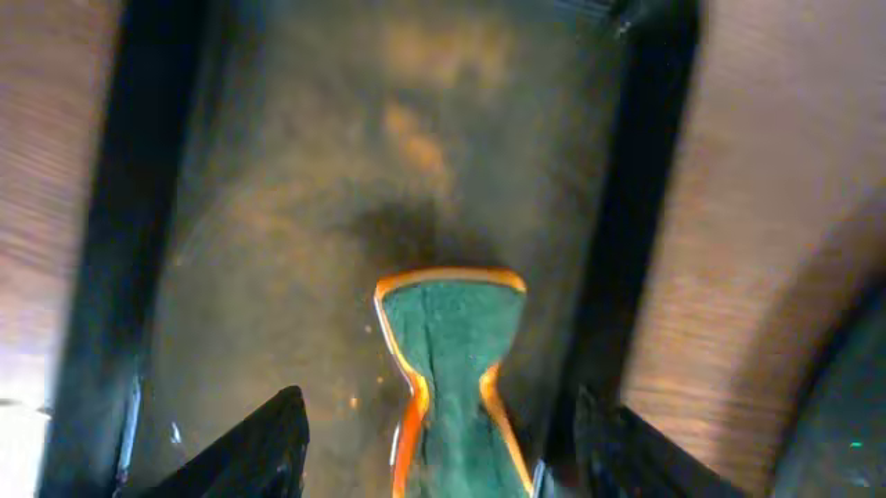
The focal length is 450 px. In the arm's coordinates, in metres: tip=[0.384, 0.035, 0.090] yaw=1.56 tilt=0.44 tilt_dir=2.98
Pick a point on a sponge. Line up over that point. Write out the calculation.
Sponge: pixel (450, 345)
Where the gripper would land: (428, 342)
Error right in the image ≈ 0.007 m
Error up in the image ≈ -0.001 m
Image right, in the arm's axes = (cos(yaw), sin(yaw)) = (cos(1.56), sin(1.56)) = (0.011, 1.000)
Image up, in the arm's axes = (-sin(yaw), cos(yaw)) = (-1.000, 0.011)
Move = error right × image right + error up × image up = 0.007 × (0.011, 1.000) + (-0.001) × (-1.000, 0.011) = (0.001, 0.007) m
Goal = tip + move = (0.384, 0.035) + (0.001, 0.007) = (0.385, 0.042) m
Distance to move = √(0.001² + 0.007²) = 0.007 m
Already lined up (within 0.02 m)? 0.007 < 0.02, so yes
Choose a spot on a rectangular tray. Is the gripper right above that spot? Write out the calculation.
Rectangular tray: pixel (277, 208)
Where the gripper would land: (428, 342)
Error right in the image ≈ -0.062 m
Error up in the image ≈ 0.048 m
Image right, in the arm's axes = (cos(yaw), sin(yaw)) = (cos(1.56), sin(1.56)) = (0.011, 1.000)
Image up, in the arm's axes = (-sin(yaw), cos(yaw)) = (-1.000, 0.011)
Move = error right × image right + error up × image up = -0.062 × (0.011, 1.000) + 0.048 × (-1.000, 0.011) = (-0.049, -0.061) m
Goal = tip + move = (0.384, 0.035) + (-0.049, -0.061) = (0.335, -0.026) m
Distance to move = √((-0.049)² + (-0.061)²) = 0.078 m
Lined up (within 0.02 m)? 0.078 ≥ 0.02, so no
